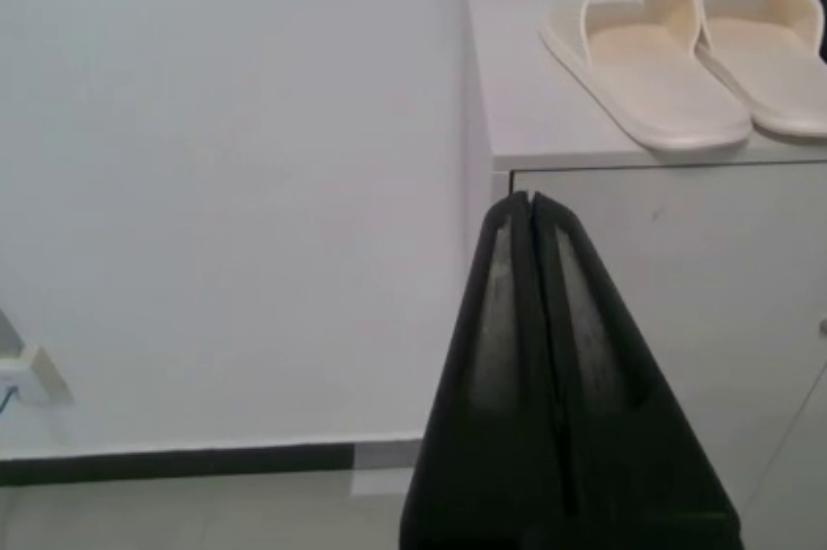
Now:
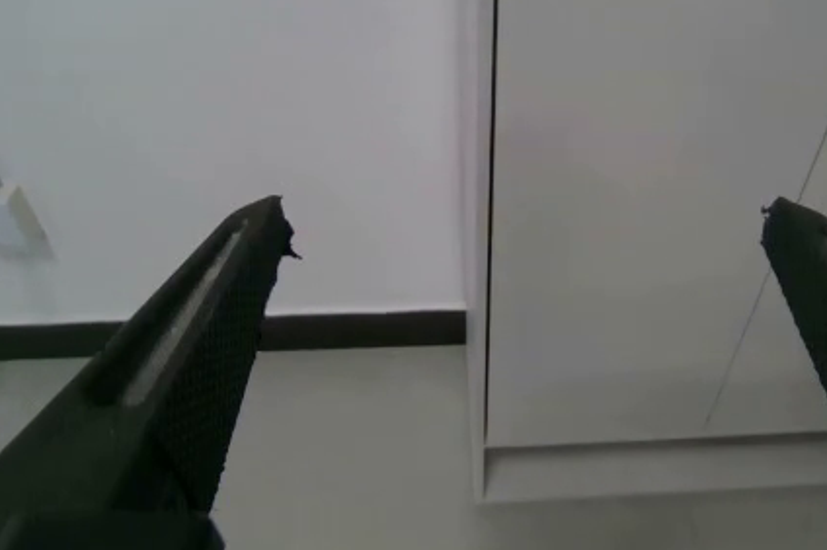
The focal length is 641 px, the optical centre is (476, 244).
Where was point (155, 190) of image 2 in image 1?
[172, 350]
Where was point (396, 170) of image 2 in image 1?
[403, 330]
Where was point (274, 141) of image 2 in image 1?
[286, 310]
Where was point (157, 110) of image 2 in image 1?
[174, 288]
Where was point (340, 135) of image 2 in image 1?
[349, 305]
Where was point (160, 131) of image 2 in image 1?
[178, 305]
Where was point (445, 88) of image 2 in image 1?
[450, 267]
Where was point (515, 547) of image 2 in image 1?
out of view
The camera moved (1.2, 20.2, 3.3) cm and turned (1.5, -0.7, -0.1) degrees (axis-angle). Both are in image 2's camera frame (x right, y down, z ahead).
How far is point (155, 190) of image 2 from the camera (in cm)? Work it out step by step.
In image 1: (172, 350)
Lens distortion: small
Without the rotation = (172, 350) rotated by (-1.5, 0.7, 0.1) degrees = (180, 366)
Parallax in y = 366 - 190 = 176 px
Pixels from centre = 366 - 244 = 122 px
Depth = (focal length * move down - pixels from centre * move ahead) / parallax = (641 * 20.2 - 122 * 3.3) / 176 = (12948.2 - 402.6) / 176 = 12545.6 / 176 = 71.3 cm
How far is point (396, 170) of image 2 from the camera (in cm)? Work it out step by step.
In image 1: (403, 330)
Lens distortion: small
Without the rotation = (403, 330) rotated by (-1.5, 0.7, 0.1) degrees = (410, 347)
Parallax in y = 347 - 170 = 177 px
Pixels from centre = 347 - 244 = 103 px
Depth = (focal length * move down - pixels from centre * move ahead) / parallax = (641 * 20.2 - 103 * 3.3) / 177 = (12948.2 - 339.9) / 177 = 12608.3 / 177 = 71.2 cm
